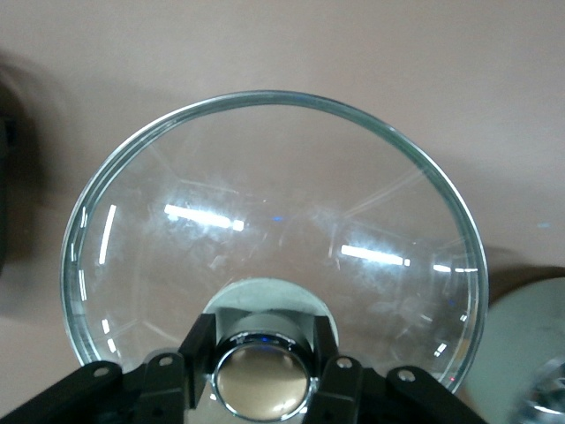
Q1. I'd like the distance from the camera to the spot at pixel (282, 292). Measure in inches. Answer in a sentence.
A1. Looking through the camera, the spot at pixel (282, 292) is about 6.3 in away.

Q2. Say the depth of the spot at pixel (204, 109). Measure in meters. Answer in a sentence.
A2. The camera is separated from the spot at pixel (204, 109) by 0.172 m.

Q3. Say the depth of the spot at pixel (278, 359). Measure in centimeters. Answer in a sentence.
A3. Looking through the camera, the spot at pixel (278, 359) is about 13.8 cm away.

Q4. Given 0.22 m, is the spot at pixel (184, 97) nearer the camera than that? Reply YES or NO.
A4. NO.

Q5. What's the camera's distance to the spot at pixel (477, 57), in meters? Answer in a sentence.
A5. Looking through the camera, the spot at pixel (477, 57) is about 0.393 m away.

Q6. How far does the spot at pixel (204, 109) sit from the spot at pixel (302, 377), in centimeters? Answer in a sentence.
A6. The distance from the spot at pixel (302, 377) to the spot at pixel (204, 109) is 13.3 cm.

